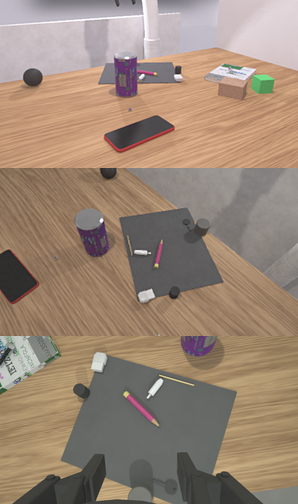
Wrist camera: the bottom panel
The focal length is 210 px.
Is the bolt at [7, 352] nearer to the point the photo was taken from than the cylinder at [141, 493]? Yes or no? No
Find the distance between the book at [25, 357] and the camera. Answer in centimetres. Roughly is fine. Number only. 44
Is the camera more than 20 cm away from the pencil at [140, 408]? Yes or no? Yes
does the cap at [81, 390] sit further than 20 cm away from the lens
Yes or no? Yes
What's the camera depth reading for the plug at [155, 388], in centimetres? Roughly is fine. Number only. 40
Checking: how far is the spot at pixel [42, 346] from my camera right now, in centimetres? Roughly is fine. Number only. 44
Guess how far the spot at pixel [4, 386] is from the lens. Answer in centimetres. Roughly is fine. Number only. 43
